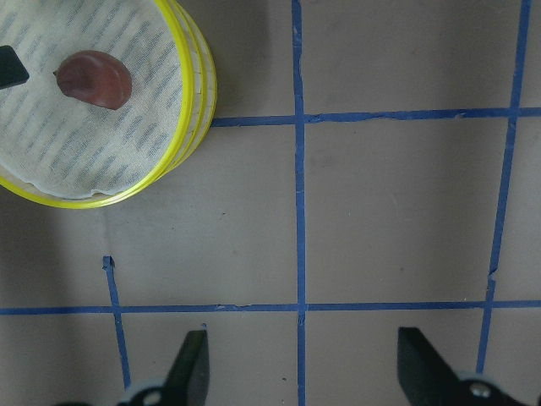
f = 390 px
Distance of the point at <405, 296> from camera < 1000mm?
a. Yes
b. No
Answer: a
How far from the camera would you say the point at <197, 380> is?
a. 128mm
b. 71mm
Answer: a
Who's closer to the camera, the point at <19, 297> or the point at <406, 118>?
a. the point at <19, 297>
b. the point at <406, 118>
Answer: b
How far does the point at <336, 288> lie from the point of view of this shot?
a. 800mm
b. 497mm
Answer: b
